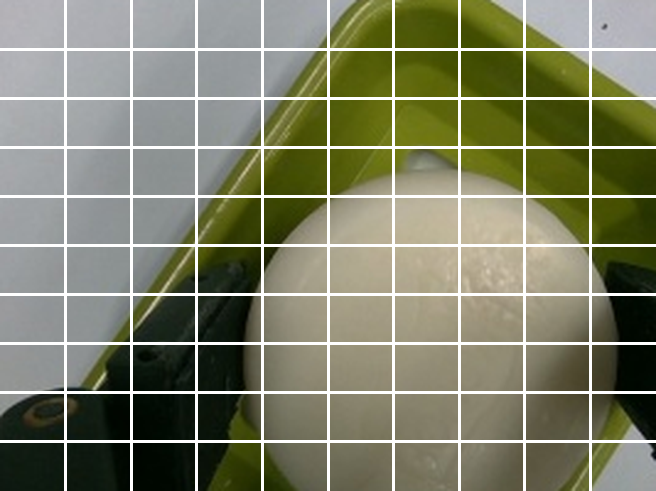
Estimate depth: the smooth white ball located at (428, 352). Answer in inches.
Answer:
2.9 inches
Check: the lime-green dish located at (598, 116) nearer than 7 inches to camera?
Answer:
yes
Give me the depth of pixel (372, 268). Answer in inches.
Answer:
3.0 inches
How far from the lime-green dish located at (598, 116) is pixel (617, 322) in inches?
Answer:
2.0 inches
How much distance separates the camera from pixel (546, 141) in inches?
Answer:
4.9 inches
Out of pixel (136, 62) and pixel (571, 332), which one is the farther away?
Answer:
pixel (136, 62)
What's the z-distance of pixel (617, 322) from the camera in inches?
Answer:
3.4 inches
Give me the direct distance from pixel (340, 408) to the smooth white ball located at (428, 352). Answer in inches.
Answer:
0.6 inches
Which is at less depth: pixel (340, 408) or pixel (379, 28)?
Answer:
pixel (340, 408)
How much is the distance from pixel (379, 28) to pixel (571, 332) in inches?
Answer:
3.0 inches
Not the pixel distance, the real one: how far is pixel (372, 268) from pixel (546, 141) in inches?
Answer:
2.9 inches
